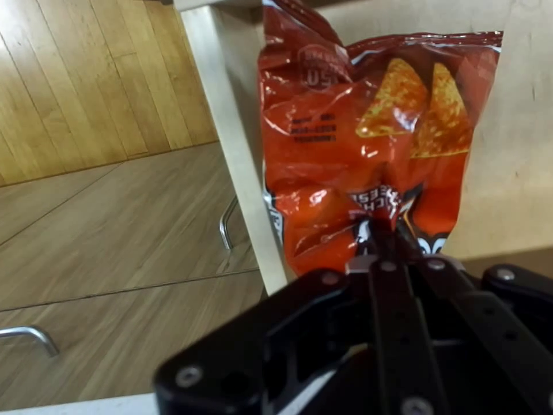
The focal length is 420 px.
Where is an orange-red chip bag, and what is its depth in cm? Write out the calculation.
Location: (373, 102)
Endpoints: (262, 131), (465, 163)
Size in pixels = sqrt((465 - 262)^2 + (163 - 131)^2) = 206 px
Physical size ≈ 7.5 cm
Depth = focal length * physical size / size in pixels = 420 * 7.5 / 206 = 15.3 cm
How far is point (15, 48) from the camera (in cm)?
96.2
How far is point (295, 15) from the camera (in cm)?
14.2
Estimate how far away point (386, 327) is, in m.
0.094
